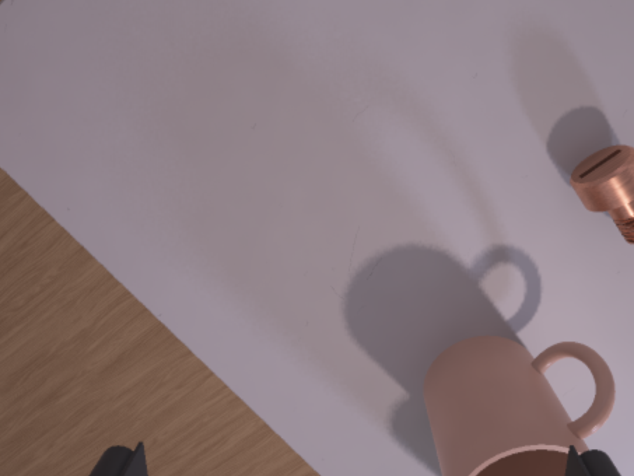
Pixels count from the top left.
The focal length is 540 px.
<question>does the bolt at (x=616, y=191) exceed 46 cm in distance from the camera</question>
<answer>no</answer>
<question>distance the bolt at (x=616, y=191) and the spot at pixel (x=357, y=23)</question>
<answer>about 16.8 cm</answer>
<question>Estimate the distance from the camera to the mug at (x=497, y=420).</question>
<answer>about 28.4 cm</answer>
